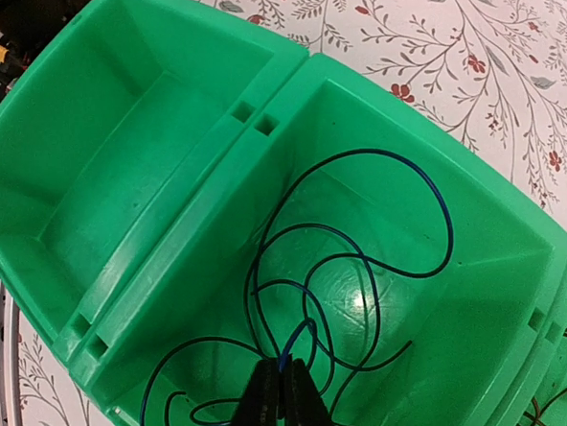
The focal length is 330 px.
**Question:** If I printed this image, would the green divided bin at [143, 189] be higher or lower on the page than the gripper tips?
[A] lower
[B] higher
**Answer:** [B]

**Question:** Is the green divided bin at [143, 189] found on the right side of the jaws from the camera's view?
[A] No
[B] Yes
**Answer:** [A]

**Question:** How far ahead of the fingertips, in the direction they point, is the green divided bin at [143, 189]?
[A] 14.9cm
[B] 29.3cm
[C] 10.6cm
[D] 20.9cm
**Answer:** [C]

